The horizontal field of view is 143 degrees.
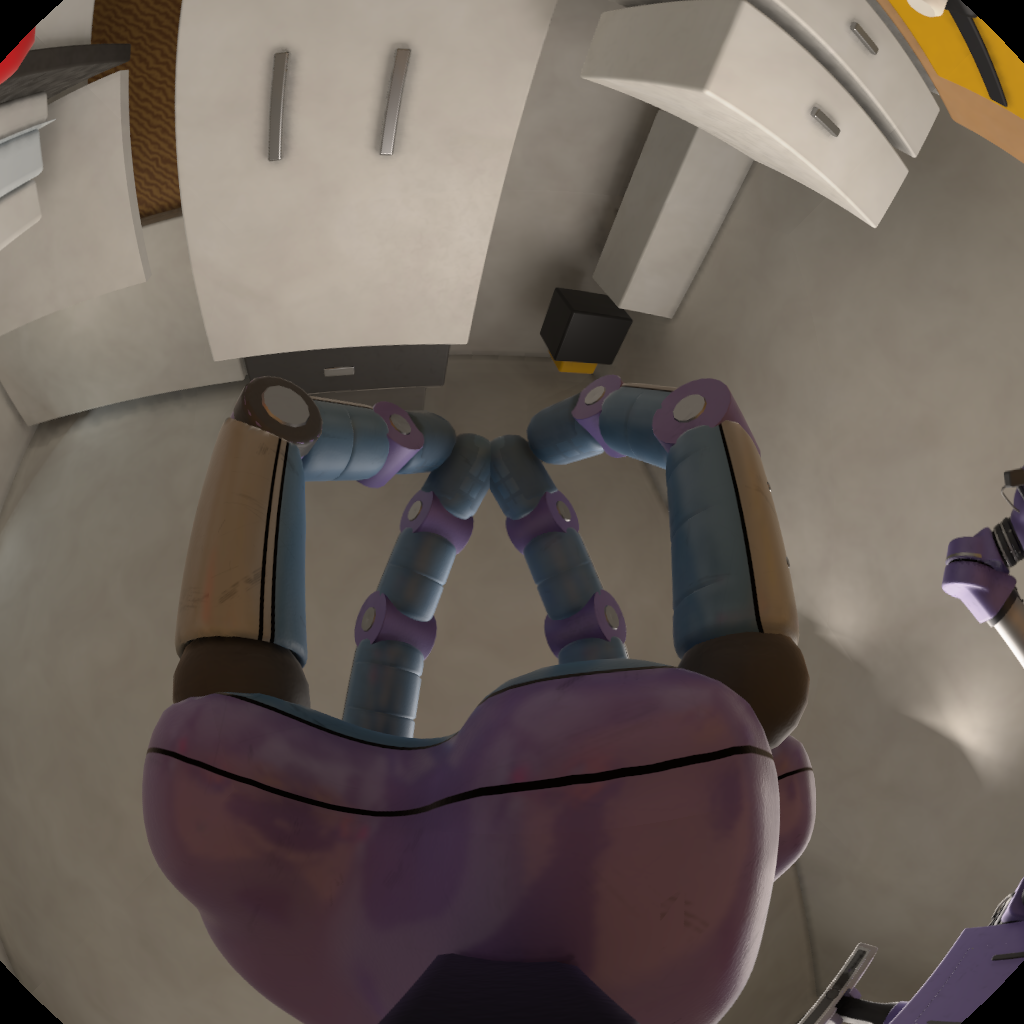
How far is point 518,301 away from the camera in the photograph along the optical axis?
2.31 metres

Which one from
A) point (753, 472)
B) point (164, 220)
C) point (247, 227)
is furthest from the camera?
point (164, 220)

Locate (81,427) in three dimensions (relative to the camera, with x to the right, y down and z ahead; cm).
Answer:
(-275.2, -54.0, 153.8)

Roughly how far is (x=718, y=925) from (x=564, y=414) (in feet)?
0.43

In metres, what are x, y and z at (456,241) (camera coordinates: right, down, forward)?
(-0.170, -0.830, 1.063)

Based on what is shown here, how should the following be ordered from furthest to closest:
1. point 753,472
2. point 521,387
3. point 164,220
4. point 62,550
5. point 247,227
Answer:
point 521,387, point 62,550, point 164,220, point 247,227, point 753,472

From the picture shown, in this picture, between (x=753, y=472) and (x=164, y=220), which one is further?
(x=164, y=220)

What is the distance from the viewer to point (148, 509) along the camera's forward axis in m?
1.46

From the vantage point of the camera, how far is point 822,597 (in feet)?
4.22

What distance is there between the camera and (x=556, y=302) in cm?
193.1

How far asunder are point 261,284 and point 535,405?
1.73 metres

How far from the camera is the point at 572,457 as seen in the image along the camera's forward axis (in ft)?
0.46

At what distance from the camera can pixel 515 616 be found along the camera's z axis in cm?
166.2

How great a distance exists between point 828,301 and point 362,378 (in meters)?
1.84

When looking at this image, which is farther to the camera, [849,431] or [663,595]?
[663,595]

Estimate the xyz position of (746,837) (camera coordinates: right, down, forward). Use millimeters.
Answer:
(18, 25, 21)

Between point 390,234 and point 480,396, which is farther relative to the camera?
point 480,396

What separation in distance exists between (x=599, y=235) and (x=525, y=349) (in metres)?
0.94

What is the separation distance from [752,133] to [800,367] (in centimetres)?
107.3

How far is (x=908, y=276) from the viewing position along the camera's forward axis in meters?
0.73

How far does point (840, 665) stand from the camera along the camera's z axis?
46.45 inches

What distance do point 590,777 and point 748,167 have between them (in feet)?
7.32

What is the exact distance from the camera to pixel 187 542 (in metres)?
1.44
